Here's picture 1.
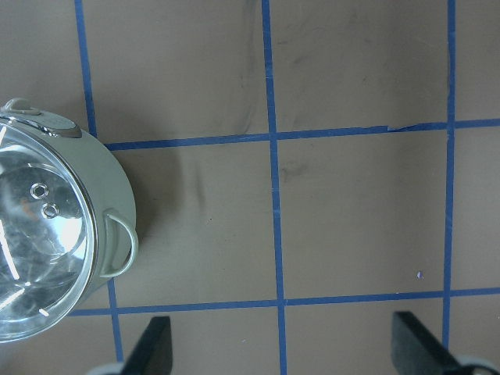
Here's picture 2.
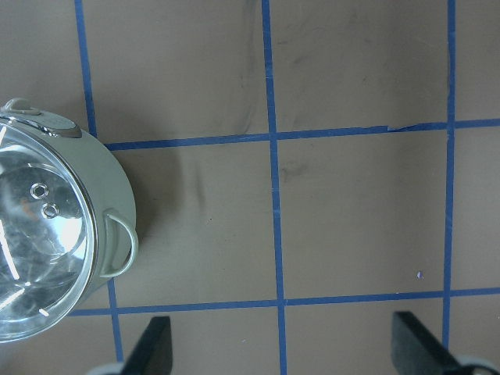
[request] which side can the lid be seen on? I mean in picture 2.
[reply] left
